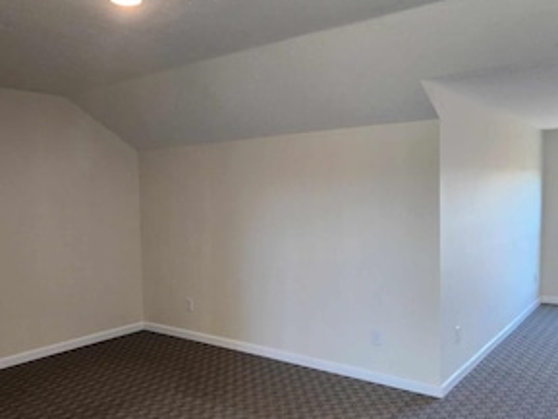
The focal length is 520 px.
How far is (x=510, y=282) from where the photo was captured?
17.1 feet

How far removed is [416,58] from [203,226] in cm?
261

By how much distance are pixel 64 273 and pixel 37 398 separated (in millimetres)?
1353

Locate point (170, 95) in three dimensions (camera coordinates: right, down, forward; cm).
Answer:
(-84, -87, 405)

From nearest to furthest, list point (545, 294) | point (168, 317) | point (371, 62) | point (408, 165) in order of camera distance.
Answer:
1. point (371, 62)
2. point (408, 165)
3. point (168, 317)
4. point (545, 294)

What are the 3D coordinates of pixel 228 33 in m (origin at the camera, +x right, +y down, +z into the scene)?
(-0.28, -0.95, 2.88)

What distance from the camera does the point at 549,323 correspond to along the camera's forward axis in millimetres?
5450

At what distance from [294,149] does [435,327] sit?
173cm

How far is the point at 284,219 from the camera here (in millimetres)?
4359

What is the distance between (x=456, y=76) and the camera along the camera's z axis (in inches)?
123

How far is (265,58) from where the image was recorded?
3.28 metres

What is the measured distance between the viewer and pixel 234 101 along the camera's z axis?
3908 millimetres

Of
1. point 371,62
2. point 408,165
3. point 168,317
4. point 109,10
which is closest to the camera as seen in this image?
point 109,10

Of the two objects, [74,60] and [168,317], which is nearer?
[74,60]

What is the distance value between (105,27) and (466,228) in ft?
9.39

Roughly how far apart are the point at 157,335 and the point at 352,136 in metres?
2.82

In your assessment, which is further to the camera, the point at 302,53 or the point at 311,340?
the point at 311,340

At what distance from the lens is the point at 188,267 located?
16.5 ft

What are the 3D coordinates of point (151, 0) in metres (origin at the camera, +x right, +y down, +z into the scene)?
(-0.58, -0.94, 2.39)

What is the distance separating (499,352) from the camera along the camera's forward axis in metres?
4.50

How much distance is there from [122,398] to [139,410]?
26 cm

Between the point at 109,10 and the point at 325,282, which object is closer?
the point at 109,10

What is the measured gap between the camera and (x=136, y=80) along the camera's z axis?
394cm
